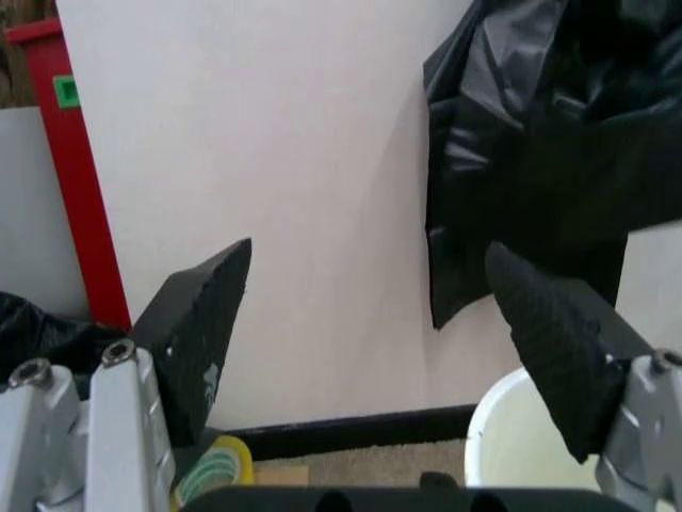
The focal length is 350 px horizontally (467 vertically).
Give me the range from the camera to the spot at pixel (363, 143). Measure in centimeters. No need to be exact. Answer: I'd estimate 50 centimeters.
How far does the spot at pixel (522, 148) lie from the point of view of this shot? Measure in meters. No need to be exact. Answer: The spot at pixel (522, 148) sits about 0.42 meters away.
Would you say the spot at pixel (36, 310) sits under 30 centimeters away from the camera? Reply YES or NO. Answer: NO
